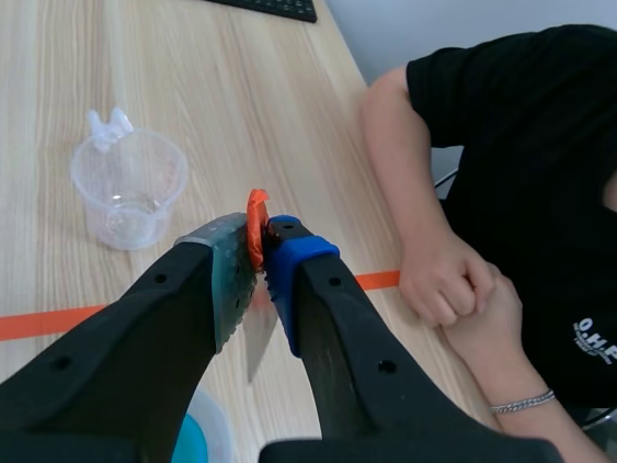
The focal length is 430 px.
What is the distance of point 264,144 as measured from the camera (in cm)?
55.1

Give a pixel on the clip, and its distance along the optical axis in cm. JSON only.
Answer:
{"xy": [256, 218], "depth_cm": 12.6}

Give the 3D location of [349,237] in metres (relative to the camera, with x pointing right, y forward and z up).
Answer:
(0.049, 0.523, -0.007)

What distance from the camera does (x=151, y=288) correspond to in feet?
0.282

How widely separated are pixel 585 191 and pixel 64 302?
0.517m

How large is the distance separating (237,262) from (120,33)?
56.6 cm

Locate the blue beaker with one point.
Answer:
[195,450]

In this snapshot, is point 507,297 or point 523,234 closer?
point 507,297

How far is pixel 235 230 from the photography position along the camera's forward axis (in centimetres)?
11.6

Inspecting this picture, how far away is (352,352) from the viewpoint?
0.229ft

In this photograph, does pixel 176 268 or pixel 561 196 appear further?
pixel 561 196

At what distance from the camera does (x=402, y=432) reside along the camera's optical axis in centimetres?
5.6

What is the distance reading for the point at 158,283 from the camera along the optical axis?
0.088 metres

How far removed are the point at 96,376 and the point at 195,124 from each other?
499 mm

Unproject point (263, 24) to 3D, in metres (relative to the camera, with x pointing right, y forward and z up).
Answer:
(-0.073, 0.686, 0.337)

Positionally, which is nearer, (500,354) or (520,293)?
(500,354)

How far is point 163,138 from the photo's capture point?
0.384 m

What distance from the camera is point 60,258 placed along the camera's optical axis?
38.3 cm

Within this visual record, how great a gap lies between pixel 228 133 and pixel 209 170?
0.221ft
